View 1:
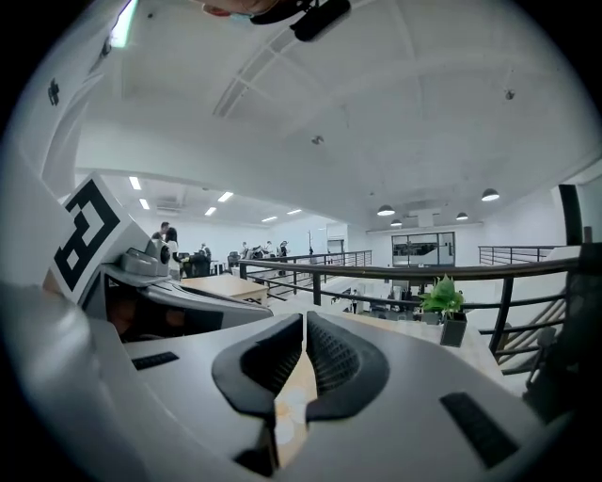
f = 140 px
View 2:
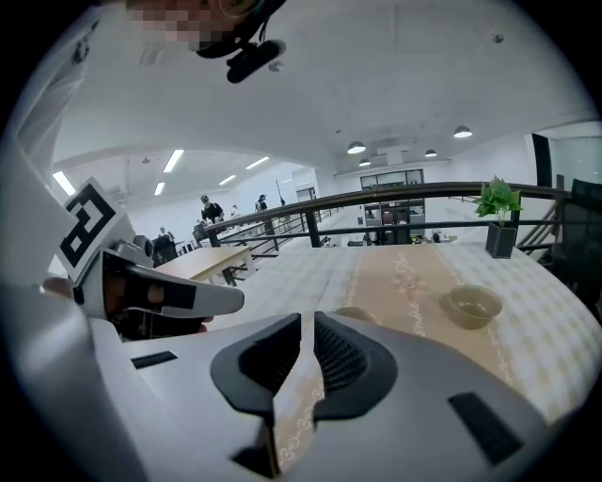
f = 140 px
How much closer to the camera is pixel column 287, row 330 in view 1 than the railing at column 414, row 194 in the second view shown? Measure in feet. 1.7 feet
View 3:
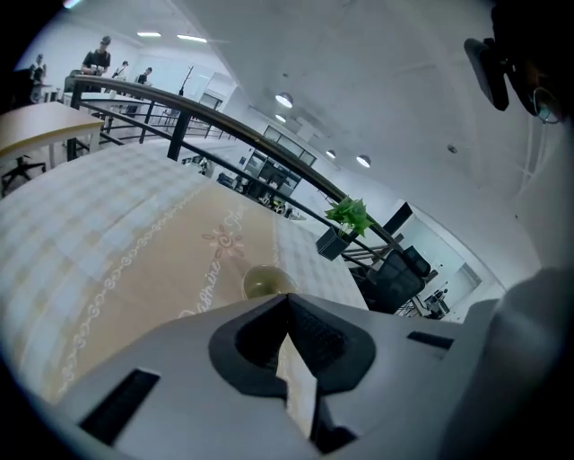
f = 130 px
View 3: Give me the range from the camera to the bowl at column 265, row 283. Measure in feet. 0.9 feet
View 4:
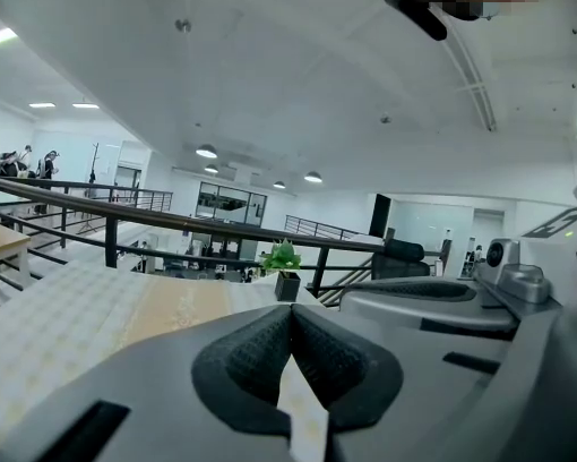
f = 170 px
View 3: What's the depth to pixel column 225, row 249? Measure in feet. 1.0 feet
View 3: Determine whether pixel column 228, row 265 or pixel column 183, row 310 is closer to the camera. pixel column 183, row 310
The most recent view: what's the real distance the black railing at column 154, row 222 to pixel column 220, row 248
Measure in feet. 19.9 feet
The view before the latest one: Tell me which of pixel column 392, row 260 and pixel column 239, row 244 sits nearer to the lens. pixel column 239, row 244
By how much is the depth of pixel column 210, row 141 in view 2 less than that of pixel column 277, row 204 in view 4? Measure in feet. 15.2 feet
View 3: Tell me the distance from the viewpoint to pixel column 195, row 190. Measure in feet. 1.3 feet
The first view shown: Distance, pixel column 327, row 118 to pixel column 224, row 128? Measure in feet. 5.2 feet
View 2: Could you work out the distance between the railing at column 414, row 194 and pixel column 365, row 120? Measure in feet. 12.7 feet
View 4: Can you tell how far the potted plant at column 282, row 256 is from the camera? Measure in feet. 2.2 feet
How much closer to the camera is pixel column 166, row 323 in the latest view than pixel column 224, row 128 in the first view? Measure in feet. 4.0 feet
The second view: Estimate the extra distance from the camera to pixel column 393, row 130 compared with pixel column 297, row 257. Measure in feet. 8.3 feet
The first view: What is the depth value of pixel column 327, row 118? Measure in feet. 5.7 feet
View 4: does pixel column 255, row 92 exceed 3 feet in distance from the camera yes
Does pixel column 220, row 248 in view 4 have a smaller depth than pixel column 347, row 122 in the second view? no
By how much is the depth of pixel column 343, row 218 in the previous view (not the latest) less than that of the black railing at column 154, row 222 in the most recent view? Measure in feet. 1.1 feet
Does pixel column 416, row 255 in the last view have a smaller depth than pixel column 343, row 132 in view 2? yes
